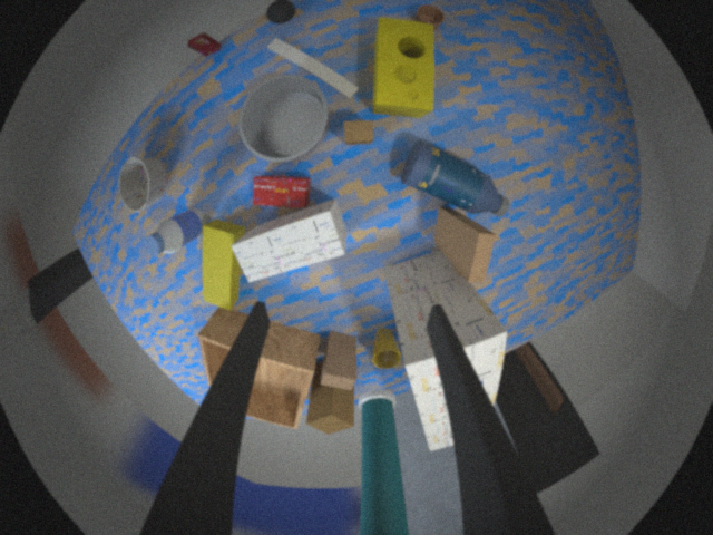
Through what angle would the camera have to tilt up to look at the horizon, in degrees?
64°
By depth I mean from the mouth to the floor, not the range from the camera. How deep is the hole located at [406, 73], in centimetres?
0.5 cm
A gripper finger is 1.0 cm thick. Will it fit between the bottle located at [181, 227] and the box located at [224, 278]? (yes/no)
yes
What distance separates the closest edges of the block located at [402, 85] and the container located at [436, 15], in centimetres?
2.3 cm
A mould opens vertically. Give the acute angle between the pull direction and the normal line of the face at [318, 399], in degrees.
90°
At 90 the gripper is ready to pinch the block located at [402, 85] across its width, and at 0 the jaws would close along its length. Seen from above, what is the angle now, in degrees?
90°
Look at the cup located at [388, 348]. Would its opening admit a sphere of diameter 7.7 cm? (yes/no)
no
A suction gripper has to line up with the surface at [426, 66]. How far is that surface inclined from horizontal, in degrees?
0°
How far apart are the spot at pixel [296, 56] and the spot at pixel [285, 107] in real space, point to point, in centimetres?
7.9 cm
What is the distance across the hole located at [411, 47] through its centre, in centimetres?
3.2 cm
